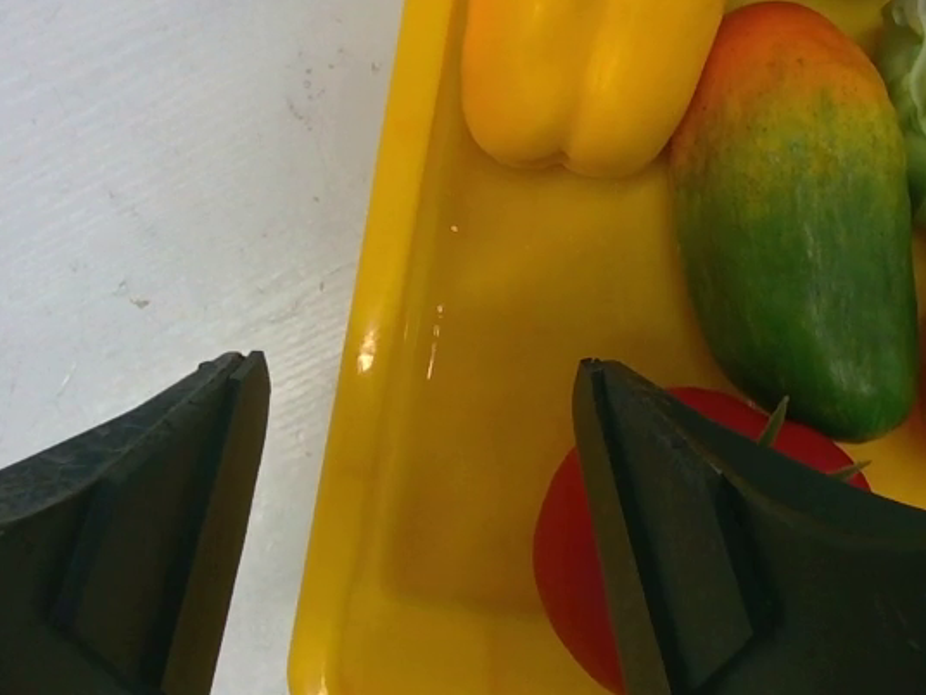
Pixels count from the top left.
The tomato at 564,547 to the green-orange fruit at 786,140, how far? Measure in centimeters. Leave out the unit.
11.3
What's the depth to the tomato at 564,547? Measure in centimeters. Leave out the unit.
18.0
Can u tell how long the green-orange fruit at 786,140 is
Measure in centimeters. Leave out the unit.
11.1
